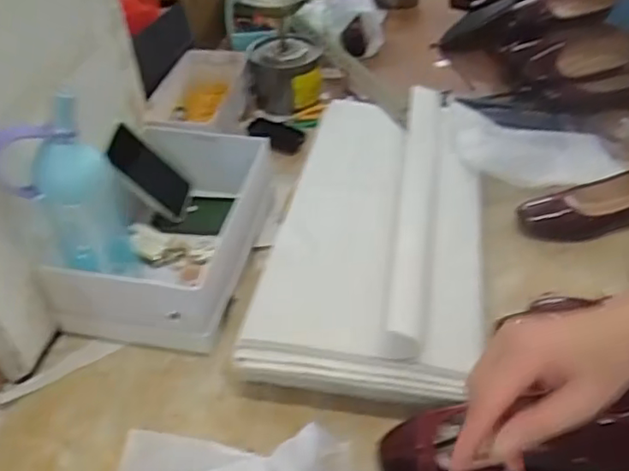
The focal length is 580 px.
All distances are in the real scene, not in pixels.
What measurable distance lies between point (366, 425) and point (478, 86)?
33.55 inches

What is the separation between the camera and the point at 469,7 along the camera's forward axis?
1330mm

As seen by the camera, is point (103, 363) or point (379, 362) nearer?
point (379, 362)

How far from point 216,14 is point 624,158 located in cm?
88.4

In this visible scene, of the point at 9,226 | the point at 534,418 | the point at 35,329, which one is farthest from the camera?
the point at 35,329

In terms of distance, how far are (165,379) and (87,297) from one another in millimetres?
135

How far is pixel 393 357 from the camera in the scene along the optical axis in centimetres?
64.5

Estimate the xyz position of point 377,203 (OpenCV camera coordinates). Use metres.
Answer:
(0.096, -0.048, 0.874)

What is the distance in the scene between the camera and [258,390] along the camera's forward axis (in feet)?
2.31

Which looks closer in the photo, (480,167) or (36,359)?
(36,359)

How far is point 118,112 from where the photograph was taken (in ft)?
2.71

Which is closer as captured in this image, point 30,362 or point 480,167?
point 30,362

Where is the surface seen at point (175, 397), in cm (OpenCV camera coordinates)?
(-16.2, 18.8, 70.4)

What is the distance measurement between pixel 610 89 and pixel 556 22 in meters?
0.17

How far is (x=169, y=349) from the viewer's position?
74.7cm

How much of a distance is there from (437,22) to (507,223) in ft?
2.47

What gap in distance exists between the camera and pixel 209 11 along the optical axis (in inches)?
48.83

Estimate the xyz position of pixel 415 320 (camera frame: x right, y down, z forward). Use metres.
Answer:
(0.145, 0.122, 0.835)

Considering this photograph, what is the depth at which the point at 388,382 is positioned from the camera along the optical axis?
0.65 m

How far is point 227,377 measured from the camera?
2.348ft

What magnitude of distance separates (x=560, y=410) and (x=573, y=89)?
0.96 meters

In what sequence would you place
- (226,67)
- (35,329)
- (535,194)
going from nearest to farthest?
(35,329), (535,194), (226,67)

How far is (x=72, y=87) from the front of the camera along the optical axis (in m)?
0.74
